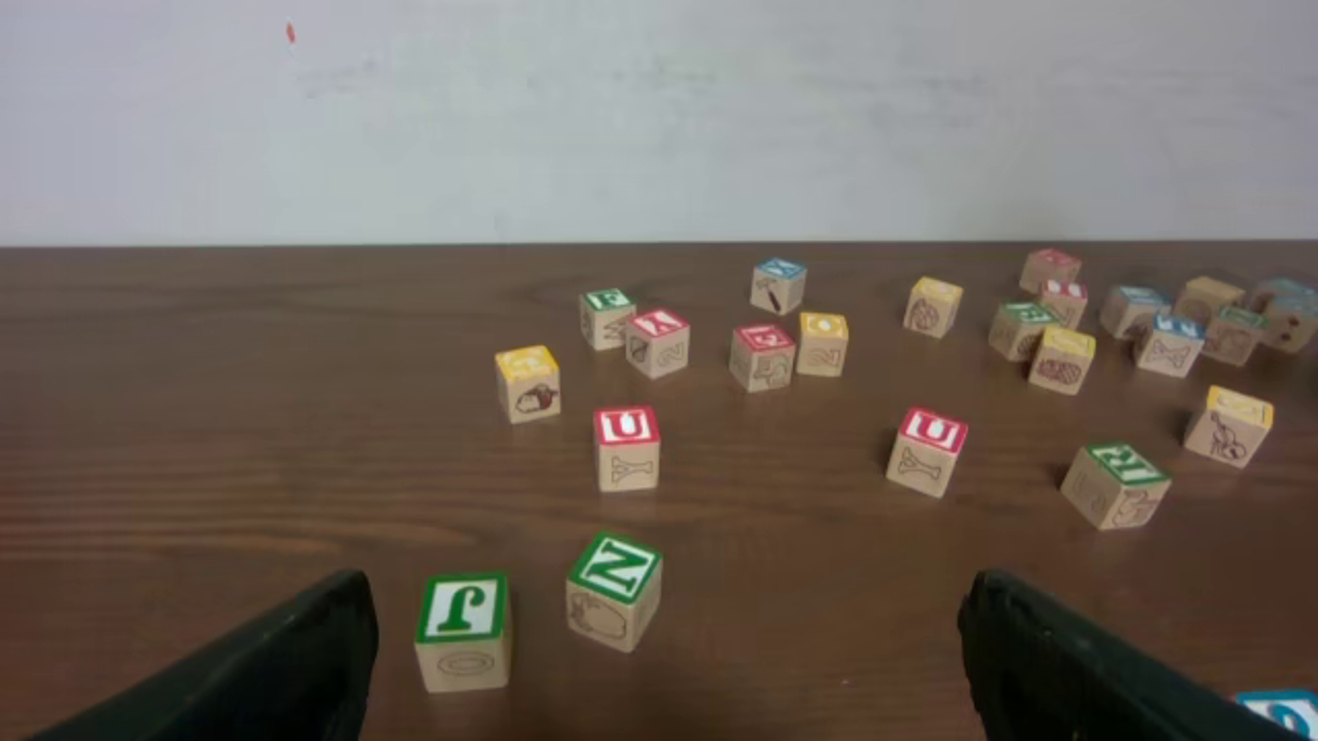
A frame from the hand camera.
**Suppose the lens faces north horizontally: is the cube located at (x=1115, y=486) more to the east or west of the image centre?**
East.

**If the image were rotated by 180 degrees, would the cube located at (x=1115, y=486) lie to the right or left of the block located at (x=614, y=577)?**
Left.

